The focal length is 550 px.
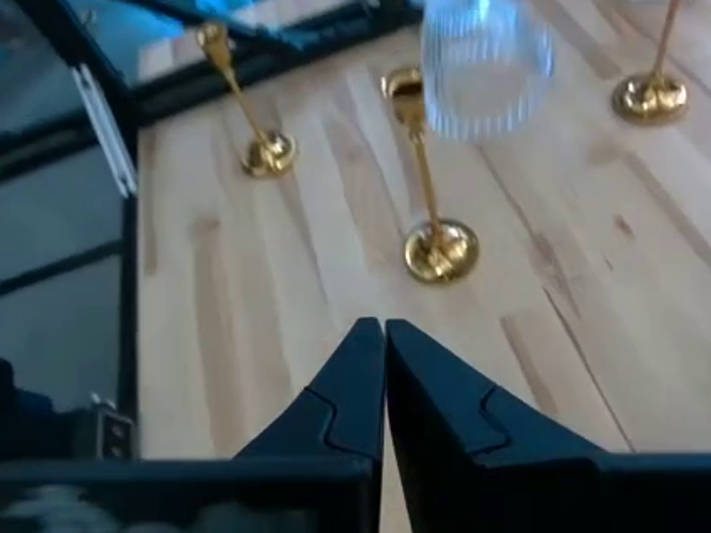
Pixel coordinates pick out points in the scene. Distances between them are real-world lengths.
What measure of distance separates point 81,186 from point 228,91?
161.8 centimetres

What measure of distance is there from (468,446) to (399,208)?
0.476 m

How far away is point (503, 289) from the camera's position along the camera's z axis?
45.8 cm

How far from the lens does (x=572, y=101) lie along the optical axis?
1.798ft

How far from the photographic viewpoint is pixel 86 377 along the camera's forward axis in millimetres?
1556

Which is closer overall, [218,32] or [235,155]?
[218,32]

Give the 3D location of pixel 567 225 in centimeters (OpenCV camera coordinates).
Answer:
(18.3, -3.6, 47.5)

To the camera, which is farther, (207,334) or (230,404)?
(207,334)

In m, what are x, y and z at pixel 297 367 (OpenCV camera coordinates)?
(-0.050, 0.086, 0.465)

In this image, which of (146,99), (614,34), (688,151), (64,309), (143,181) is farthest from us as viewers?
(64,309)

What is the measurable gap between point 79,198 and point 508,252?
1.945 m

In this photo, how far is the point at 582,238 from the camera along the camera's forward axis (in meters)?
0.465

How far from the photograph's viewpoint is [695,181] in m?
0.468

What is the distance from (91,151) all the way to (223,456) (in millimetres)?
472

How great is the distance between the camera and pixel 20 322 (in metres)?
1.740

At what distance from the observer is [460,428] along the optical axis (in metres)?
0.066

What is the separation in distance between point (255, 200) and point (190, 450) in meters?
0.262

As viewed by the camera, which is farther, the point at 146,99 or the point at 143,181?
the point at 146,99

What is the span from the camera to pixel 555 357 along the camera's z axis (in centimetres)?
41.8

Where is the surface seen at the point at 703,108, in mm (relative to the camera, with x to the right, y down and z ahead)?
(321, -146, 505)

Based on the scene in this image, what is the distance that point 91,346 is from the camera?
5.301 ft

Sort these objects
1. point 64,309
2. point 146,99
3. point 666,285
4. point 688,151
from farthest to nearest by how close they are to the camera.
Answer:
point 64,309 > point 146,99 > point 688,151 > point 666,285

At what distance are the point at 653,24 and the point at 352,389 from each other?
25.76 inches
